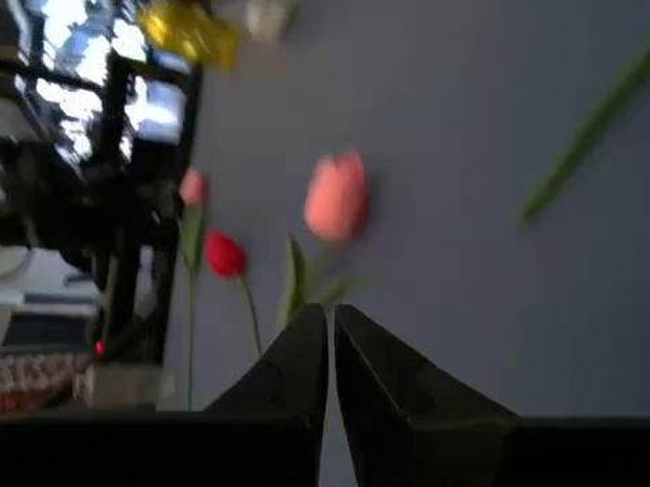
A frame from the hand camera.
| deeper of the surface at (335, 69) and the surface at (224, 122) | the surface at (224, 122) |
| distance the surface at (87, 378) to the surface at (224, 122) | 391 millimeters |
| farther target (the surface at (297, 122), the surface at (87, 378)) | the surface at (87, 378) |
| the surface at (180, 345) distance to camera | 627 millimeters |
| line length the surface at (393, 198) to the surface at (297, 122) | 150 millimeters |
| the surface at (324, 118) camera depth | 323 millimeters |
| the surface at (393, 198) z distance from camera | 245 millimeters |
